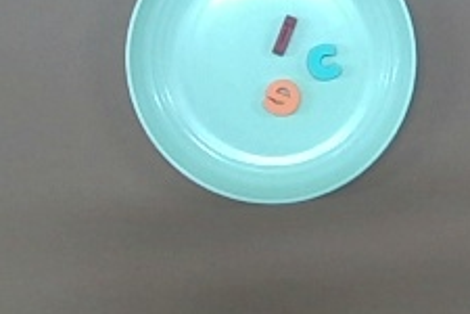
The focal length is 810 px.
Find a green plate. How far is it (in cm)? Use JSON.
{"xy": [216, 107], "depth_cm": 57.3}
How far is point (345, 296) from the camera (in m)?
0.594
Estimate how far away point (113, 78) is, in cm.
57.7
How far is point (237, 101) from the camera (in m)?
0.573
